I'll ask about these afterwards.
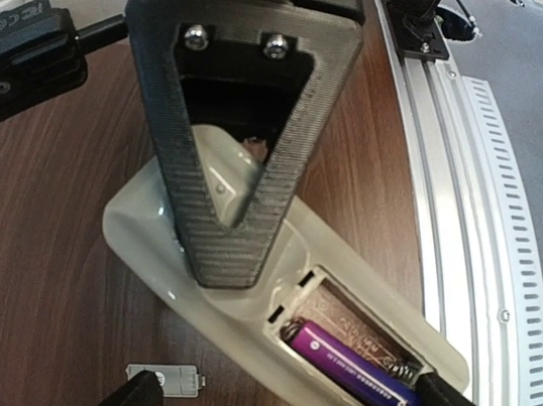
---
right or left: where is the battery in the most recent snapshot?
right
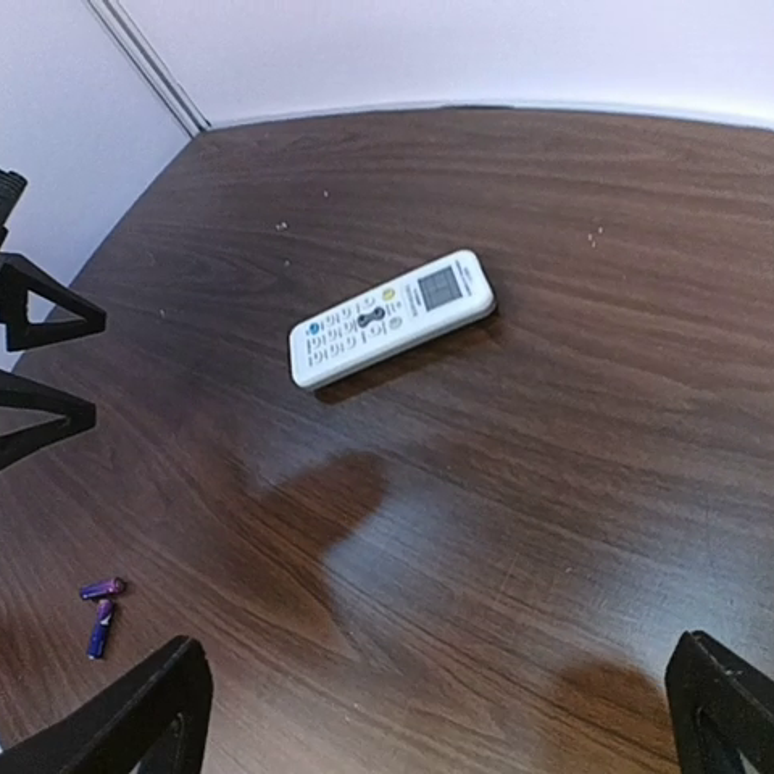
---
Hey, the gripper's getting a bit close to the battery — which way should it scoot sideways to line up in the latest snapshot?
left
